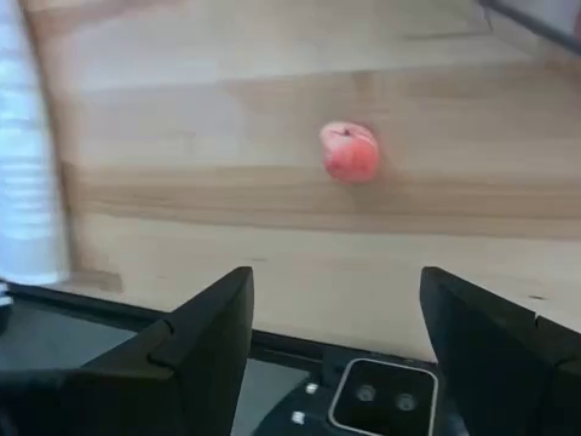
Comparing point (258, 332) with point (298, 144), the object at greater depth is point (258, 332).
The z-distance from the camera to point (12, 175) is 26 centimetres.
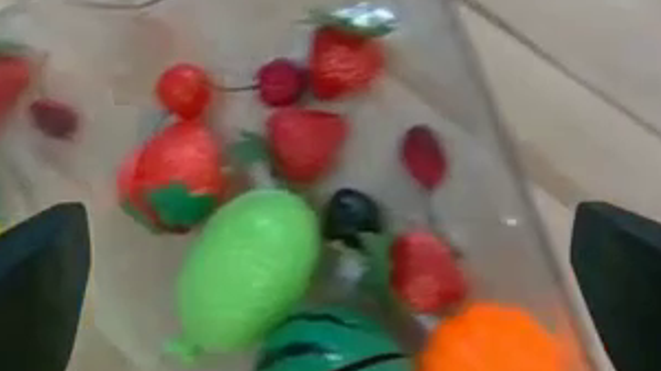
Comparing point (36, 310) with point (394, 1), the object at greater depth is point (394, 1).
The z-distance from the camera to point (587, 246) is 11 centimetres.
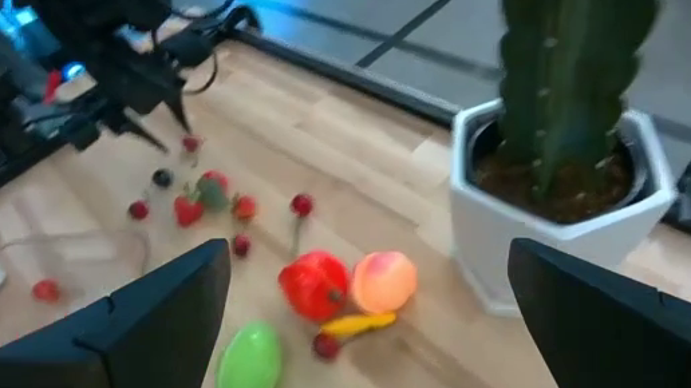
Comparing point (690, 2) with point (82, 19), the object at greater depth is point (690, 2).
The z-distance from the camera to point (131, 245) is 50 centimetres.
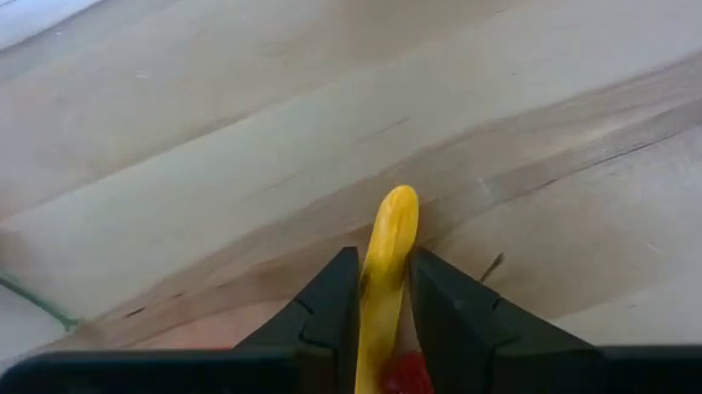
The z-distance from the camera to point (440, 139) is 12 centimetres.
